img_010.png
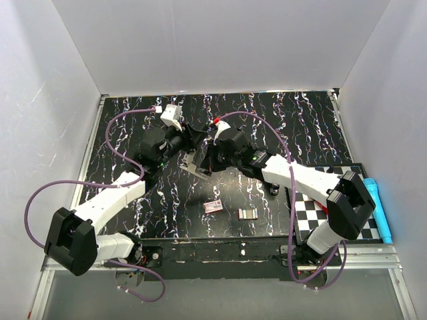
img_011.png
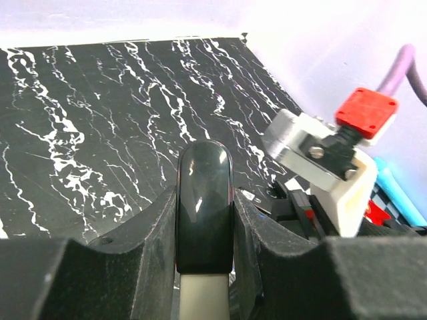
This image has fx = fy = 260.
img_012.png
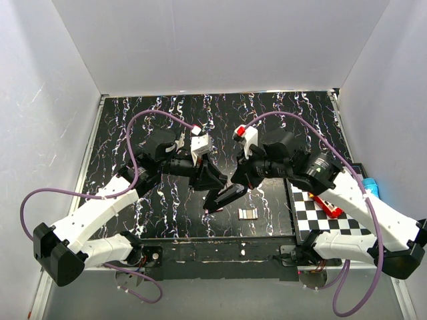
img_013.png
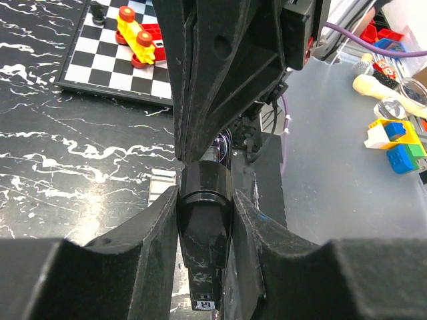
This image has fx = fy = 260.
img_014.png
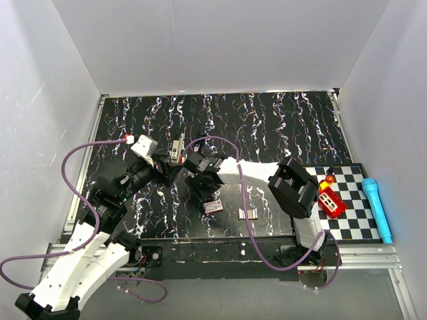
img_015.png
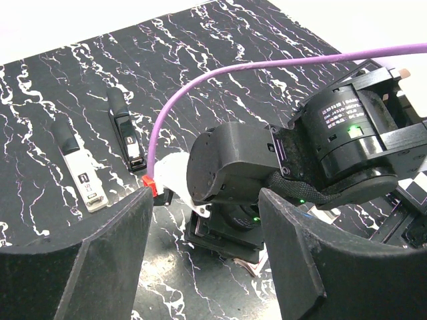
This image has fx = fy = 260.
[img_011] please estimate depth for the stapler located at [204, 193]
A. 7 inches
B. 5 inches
B.
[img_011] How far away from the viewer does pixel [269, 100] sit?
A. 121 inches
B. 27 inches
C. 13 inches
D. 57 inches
B.
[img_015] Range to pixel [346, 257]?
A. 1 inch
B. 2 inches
B.
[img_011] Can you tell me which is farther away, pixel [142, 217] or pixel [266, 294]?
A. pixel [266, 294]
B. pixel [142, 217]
B.
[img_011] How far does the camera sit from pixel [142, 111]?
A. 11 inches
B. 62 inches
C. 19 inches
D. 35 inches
C.
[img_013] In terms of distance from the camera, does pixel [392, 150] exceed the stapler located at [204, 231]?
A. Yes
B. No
A.
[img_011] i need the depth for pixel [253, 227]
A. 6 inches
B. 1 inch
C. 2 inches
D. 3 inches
D.
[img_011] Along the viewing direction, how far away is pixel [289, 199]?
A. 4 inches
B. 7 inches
B.
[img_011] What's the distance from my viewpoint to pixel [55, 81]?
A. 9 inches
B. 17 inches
B.
